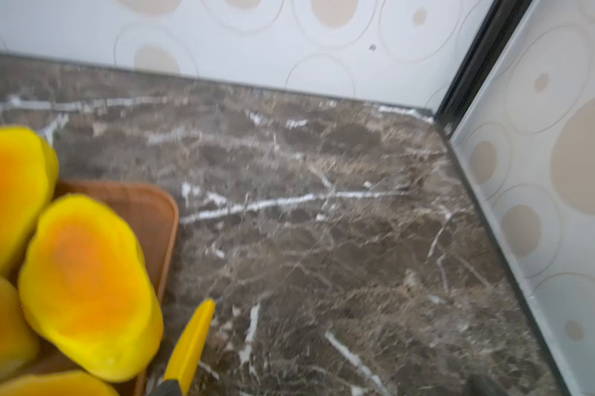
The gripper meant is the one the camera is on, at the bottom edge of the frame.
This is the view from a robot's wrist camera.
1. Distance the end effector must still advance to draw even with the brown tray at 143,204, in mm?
161 mm
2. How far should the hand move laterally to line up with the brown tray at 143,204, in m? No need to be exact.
Left by 0.15 m
